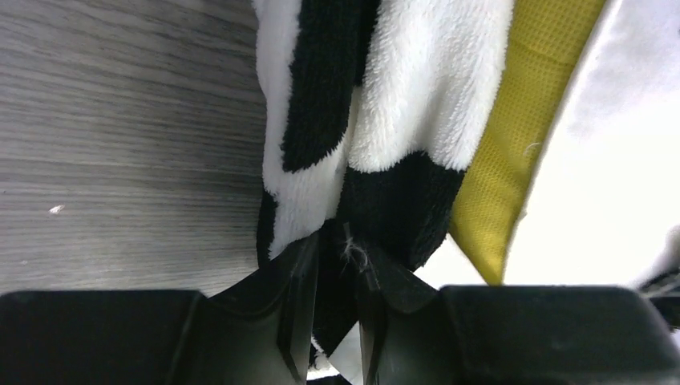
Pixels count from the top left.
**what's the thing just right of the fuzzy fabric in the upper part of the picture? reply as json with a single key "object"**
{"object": "mustard yellow textured fabric"}

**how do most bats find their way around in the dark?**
by echolocation

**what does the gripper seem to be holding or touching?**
fuzzy black and white fabric

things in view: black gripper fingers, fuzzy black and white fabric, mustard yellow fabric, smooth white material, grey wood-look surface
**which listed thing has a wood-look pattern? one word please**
surface

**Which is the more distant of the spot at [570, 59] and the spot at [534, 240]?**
The spot at [534, 240].

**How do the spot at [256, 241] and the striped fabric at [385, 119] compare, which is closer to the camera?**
The striped fabric at [385, 119].

